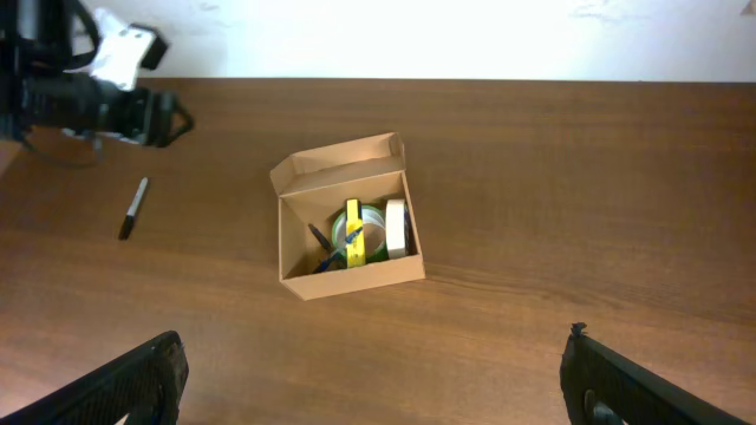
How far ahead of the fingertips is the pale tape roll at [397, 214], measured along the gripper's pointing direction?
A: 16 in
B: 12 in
A
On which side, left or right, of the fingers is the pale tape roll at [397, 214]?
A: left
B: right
B
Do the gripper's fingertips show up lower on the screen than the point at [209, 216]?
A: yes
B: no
A
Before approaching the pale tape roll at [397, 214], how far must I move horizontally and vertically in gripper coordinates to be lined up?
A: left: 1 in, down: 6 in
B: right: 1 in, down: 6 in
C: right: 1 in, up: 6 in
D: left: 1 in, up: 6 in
B
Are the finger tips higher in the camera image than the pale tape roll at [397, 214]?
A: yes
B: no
B
